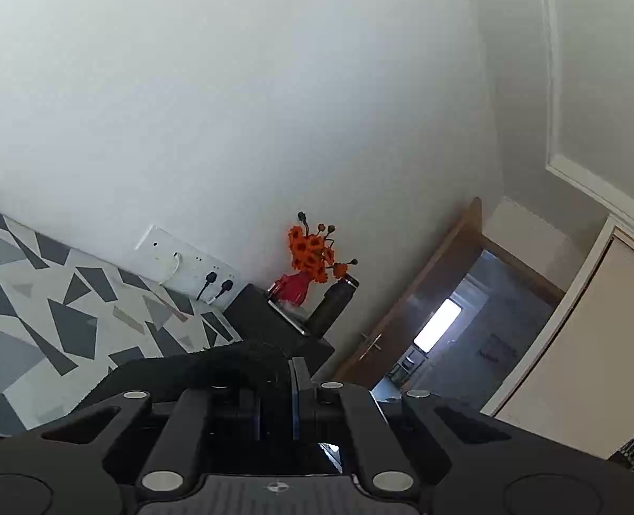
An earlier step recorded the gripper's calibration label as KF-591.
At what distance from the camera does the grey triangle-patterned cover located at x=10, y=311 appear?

about 475 mm

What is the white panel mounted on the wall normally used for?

Supplying electrical power to plugged-in devices

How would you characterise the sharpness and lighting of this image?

Slightly soft and dimly lit

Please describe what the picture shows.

A tilted view of a room shows a black gripper in the foreground, a geometric-patterned surface, a wall socket with plugs, orange flowers beside a dark cylindrical object, and an open brown door.

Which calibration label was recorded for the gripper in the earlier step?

KF-591

